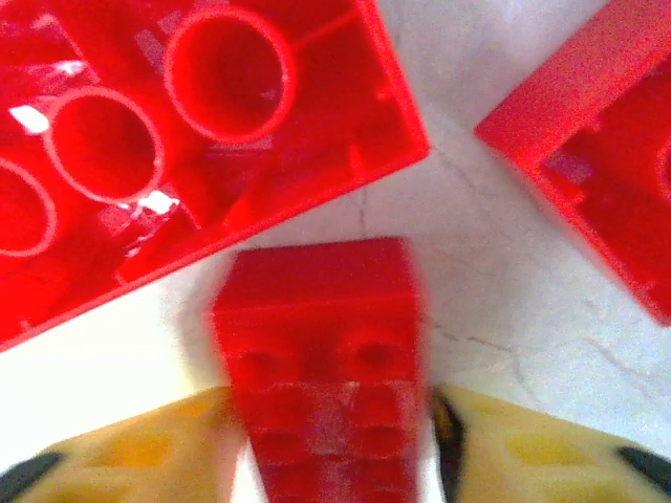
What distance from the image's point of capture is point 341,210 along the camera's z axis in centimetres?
7.1

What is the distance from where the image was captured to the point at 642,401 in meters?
0.09

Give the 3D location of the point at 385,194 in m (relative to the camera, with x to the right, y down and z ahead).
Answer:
(0.009, -0.010, 0.070)

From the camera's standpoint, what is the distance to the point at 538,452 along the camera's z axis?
0.233 feet

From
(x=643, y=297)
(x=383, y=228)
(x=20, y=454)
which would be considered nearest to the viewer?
(x=643, y=297)

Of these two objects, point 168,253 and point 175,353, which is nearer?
point 168,253

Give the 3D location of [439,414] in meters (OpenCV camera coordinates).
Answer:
(0.023, 0.034, 0.086)

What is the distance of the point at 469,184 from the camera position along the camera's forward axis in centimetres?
6.9

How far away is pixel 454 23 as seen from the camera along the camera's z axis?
58 millimetres

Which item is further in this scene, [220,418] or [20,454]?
[20,454]

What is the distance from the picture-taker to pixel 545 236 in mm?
73

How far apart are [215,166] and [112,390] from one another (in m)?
0.06

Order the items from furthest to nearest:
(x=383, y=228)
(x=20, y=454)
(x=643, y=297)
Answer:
(x=20, y=454) > (x=383, y=228) > (x=643, y=297)

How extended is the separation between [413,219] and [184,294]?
4.6 centimetres

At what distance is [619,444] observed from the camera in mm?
64

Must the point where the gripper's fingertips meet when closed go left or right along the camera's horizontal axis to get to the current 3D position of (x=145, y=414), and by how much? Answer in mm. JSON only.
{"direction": "left", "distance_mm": 36}

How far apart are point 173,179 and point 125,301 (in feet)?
0.13

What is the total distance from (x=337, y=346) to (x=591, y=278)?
0.05 meters

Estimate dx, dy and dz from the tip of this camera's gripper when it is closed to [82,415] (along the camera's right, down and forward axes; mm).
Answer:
(-60, 3, 3)

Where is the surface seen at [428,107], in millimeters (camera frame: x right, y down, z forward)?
(15, -22, 63)

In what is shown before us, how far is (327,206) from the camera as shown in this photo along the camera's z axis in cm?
7.1

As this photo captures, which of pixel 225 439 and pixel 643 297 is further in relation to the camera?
pixel 225 439

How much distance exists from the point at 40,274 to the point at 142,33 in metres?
0.04

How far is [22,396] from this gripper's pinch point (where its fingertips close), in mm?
72

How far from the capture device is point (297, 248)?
0.07 meters

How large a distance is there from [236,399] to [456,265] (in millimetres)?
45
